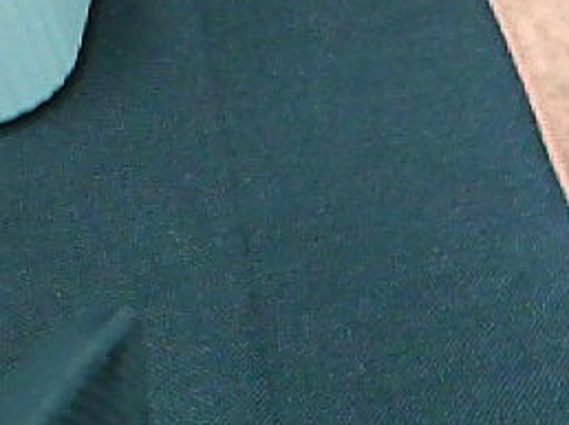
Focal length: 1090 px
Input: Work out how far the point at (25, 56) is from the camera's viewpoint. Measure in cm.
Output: approx. 44.7 centimeters
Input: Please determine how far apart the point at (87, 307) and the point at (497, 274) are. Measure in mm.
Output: approx. 151 millimeters
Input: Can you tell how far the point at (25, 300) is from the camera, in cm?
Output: approx. 42.2 centimeters
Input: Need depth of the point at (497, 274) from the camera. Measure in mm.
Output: approx. 403 millimeters
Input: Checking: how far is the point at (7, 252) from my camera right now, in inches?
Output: approx. 17.2 inches
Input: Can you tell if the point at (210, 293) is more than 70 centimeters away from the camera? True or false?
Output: false
